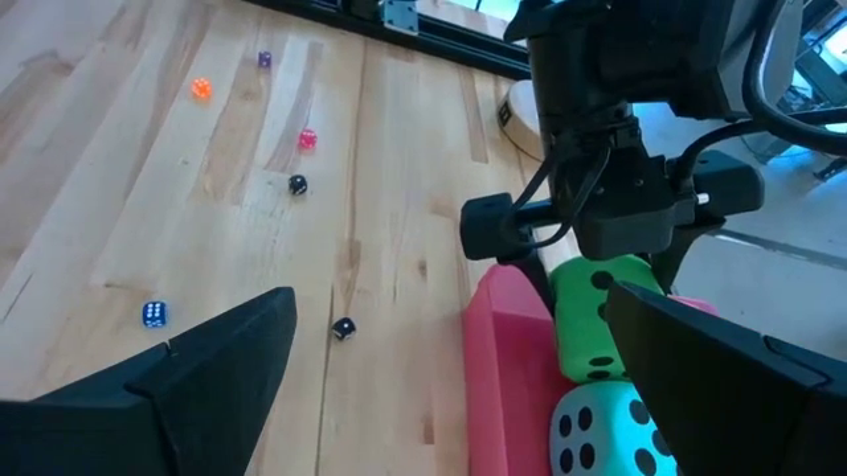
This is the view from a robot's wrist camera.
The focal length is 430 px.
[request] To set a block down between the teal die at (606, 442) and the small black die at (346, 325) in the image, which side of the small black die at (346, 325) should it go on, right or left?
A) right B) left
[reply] A) right
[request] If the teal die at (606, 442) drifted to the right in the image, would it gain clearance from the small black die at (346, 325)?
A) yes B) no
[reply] A) yes
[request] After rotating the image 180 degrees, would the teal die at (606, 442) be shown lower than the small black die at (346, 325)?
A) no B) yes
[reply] A) no
